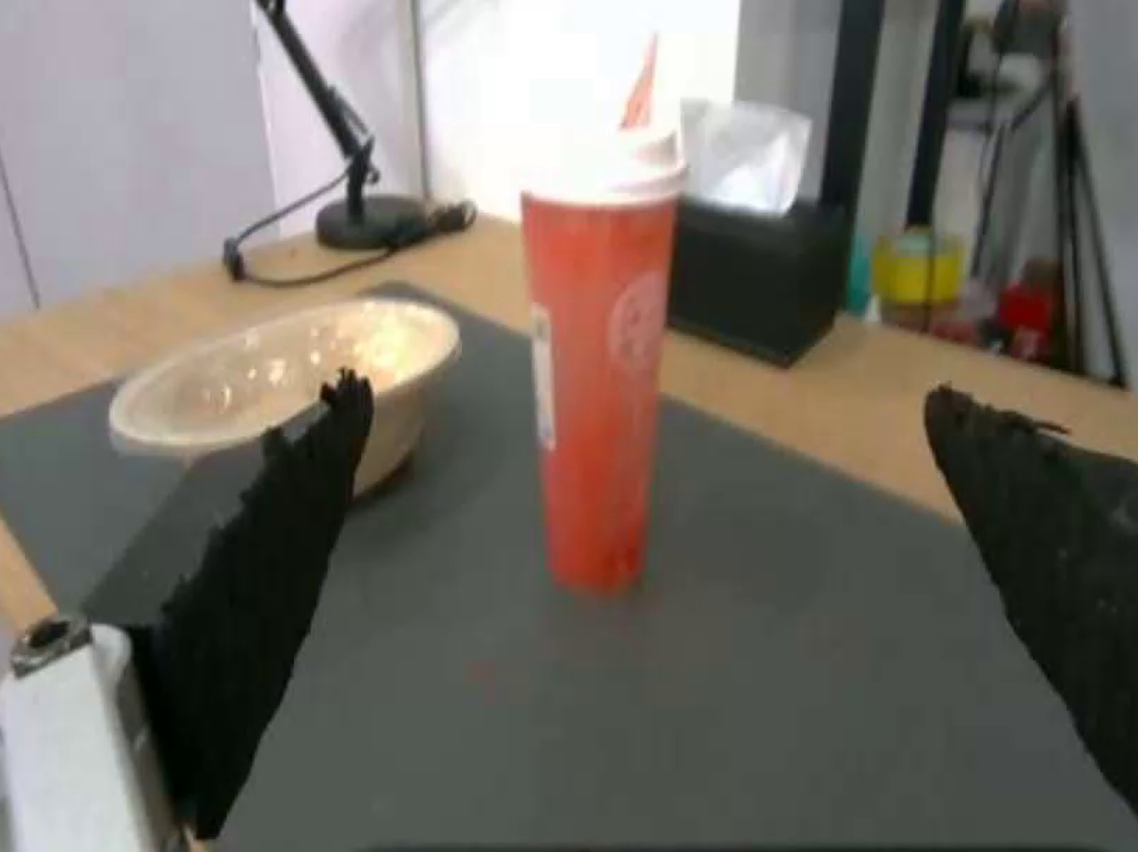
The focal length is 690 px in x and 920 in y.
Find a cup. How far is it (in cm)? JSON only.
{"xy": [598, 209], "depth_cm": 29.9}
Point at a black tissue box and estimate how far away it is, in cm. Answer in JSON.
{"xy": [757, 281], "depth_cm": 61.7}
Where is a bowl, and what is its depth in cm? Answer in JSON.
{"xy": [226, 391], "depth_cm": 45.0}
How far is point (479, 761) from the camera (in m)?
0.30
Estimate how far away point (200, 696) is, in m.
0.07
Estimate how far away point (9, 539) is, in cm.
41.2
